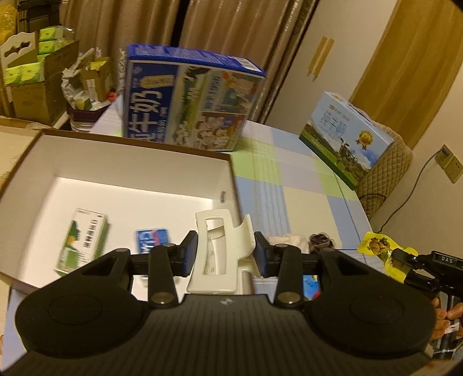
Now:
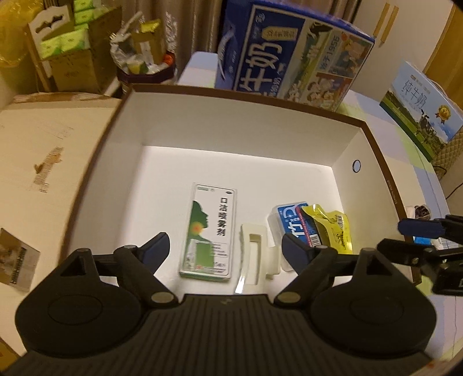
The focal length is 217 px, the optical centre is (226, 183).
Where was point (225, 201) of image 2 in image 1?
[95, 222]
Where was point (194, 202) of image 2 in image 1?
[73, 221]
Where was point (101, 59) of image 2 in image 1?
[53, 92]
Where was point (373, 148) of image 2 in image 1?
[232, 178]
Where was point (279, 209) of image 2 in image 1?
[138, 232]
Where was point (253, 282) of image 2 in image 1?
hidden
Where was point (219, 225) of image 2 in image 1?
[86, 239]
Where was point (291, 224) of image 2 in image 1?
[144, 245]
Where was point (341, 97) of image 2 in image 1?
[236, 133]
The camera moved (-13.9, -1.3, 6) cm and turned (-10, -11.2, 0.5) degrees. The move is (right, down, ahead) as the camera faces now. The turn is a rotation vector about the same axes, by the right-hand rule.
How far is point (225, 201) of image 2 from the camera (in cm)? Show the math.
Match in image 1: (95, 222)
Lens distortion: too large to triangulate
Depth by eye ~ 26.2 cm
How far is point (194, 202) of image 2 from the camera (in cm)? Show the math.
Match in image 1: (73, 221)
Lens distortion: too large to triangulate
Depth by eye ~ 25.5 cm
